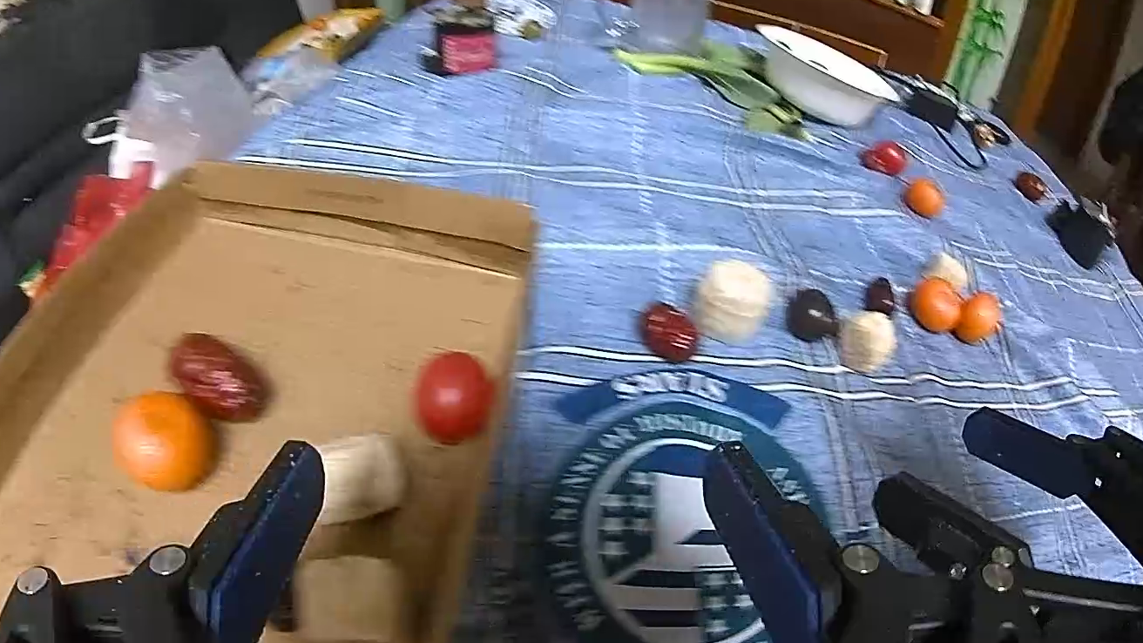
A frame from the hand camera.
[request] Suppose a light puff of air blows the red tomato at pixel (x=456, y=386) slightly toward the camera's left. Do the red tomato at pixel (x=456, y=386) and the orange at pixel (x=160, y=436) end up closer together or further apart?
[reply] closer together
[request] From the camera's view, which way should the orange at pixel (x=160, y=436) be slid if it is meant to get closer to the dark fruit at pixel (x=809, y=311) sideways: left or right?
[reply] right
